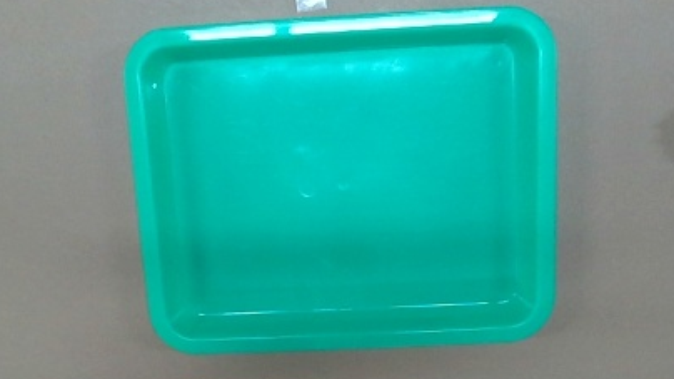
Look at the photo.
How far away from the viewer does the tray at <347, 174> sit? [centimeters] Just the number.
53.6

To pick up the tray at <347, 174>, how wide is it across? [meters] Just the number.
0.330

